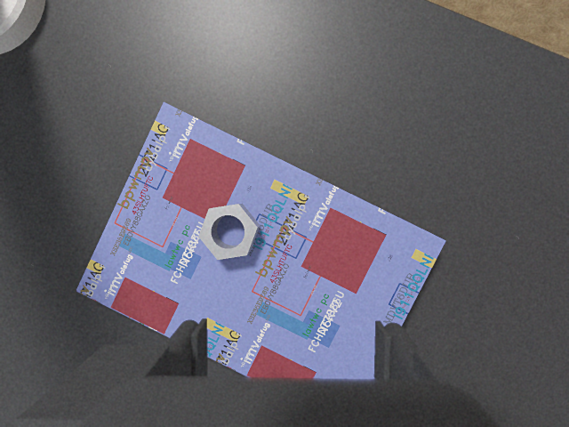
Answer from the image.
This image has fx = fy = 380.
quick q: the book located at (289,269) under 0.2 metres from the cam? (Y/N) N
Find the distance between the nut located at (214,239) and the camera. 0.238 metres
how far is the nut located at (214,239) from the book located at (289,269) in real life 0.053 metres
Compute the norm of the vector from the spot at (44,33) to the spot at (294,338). 0.278 metres
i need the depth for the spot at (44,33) 0.273 metres
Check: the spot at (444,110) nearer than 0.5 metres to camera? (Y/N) Y
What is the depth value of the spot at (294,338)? 0.253 metres
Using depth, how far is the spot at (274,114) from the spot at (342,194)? 0.076 metres
